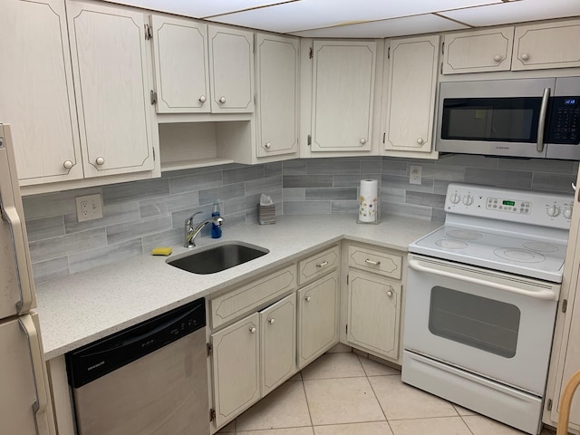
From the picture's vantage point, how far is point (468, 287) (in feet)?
7.45

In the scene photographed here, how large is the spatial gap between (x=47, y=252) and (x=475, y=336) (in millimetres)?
2092

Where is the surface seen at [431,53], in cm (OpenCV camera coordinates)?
(77, -89, 247)

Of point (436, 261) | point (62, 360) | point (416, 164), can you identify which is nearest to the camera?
point (62, 360)

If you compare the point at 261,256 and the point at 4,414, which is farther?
the point at 261,256

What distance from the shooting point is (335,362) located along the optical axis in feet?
9.53

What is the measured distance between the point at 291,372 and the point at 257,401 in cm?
26

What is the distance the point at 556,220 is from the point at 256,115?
1.67 meters

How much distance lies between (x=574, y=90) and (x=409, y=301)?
1.30 metres

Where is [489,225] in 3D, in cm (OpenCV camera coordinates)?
(116, 4, 262)

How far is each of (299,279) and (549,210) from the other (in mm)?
1366

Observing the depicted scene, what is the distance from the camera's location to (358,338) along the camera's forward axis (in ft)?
9.29

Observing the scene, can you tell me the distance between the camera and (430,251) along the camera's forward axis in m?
2.36

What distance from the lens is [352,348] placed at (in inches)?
119

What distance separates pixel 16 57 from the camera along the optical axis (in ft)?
4.87

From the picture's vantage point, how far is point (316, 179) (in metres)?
3.12

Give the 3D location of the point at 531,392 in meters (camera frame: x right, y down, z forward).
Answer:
(1.17, 0.85, 2.20)

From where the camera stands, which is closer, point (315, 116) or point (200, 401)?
point (200, 401)

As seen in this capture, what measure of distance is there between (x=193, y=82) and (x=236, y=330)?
1.16 metres

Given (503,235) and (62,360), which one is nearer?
(62,360)

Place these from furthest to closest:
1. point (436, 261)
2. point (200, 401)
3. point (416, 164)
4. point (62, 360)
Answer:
point (416, 164) → point (436, 261) → point (200, 401) → point (62, 360)

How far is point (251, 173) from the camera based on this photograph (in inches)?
114

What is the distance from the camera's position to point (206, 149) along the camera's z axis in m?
2.59
